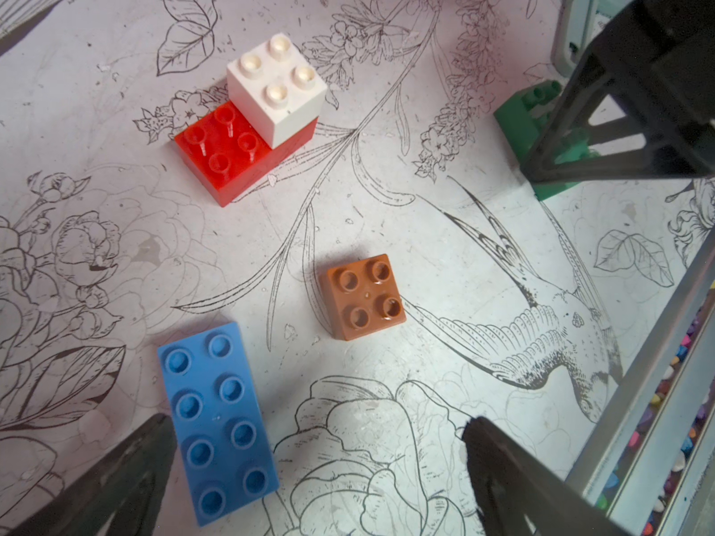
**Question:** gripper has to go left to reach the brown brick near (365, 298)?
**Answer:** no

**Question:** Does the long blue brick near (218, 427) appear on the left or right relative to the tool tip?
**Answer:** left

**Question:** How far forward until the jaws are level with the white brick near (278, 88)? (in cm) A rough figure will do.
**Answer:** 8 cm

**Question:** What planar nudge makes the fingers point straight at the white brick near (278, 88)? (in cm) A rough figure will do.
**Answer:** 2 cm left, then 9 cm up

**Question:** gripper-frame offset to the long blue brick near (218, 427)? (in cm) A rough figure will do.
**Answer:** 4 cm left, then 2 cm down, then 2 cm forward

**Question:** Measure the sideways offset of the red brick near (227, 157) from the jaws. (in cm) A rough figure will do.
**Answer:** 4 cm left

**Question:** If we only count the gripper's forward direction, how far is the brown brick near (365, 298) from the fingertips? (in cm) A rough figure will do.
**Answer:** 6 cm

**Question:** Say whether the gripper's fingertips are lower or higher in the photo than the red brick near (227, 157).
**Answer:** lower

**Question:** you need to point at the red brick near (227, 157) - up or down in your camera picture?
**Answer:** up

